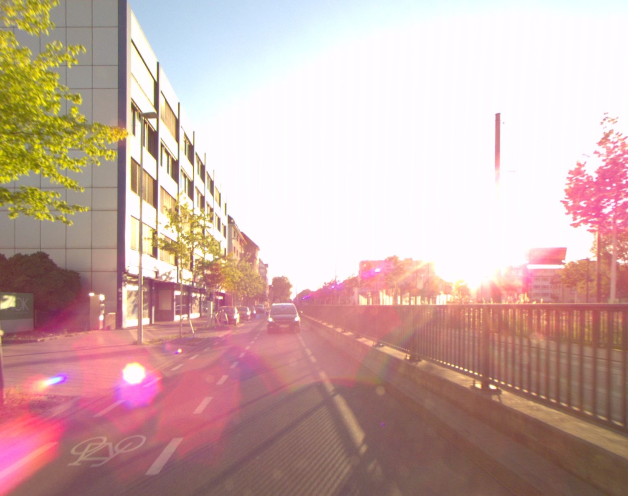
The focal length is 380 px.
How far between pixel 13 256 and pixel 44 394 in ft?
57.2

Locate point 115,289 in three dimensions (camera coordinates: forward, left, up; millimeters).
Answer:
(19493, 10797, -2204)

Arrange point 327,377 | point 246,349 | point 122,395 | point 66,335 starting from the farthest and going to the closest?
point 66,335 → point 246,349 → point 327,377 → point 122,395

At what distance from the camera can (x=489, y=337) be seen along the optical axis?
445 cm

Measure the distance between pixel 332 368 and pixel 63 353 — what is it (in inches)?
335

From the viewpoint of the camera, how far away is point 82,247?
19.7 meters

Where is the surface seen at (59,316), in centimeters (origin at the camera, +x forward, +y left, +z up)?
(1809, 1315, -342)

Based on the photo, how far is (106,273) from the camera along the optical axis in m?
19.6

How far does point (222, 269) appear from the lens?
24.8m

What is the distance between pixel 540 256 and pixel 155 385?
17010mm

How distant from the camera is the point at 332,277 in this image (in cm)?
7123

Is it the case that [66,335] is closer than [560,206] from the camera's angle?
No

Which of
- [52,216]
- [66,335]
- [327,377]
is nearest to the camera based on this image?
[52,216]

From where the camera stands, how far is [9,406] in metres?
5.16

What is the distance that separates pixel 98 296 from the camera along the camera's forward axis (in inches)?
761

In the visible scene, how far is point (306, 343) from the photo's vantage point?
15.2 metres

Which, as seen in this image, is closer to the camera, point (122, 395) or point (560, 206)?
point (122, 395)

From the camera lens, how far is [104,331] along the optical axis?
1740cm

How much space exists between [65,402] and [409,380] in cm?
599

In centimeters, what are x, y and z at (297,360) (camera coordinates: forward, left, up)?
(1076, 51, -326)

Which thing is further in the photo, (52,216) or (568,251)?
(568,251)

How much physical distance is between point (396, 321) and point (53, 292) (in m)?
16.0

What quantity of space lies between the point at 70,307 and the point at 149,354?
8.35 metres
